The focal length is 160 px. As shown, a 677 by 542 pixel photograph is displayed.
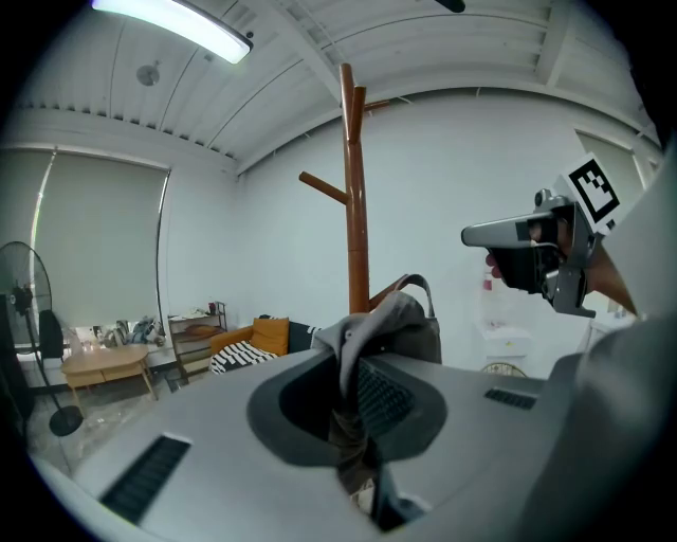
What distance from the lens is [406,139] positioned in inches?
40.73

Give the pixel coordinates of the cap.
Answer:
(397, 323)

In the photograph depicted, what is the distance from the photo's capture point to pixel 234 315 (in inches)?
76.43

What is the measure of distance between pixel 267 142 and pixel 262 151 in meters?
0.13

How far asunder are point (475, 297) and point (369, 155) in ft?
4.46

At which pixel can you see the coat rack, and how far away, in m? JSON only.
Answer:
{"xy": [357, 192], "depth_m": 0.234}

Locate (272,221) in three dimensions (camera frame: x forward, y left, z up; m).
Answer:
(1.690, 0.770, 0.561)

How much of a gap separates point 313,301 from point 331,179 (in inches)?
44.53

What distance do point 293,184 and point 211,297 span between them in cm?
172.0

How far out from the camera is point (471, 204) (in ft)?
2.81

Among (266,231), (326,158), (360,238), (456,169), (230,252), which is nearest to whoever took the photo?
(360,238)

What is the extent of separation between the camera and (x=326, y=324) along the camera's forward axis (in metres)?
1.36

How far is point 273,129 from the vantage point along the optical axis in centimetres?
143.8

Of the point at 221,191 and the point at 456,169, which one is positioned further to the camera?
the point at 221,191

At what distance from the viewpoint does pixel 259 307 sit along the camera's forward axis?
70.17 inches

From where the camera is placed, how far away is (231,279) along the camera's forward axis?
6.366ft

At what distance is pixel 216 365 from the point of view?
1.17m

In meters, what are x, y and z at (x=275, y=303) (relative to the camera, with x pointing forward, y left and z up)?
(1.653, 0.706, -0.352)

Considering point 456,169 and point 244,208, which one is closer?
point 456,169
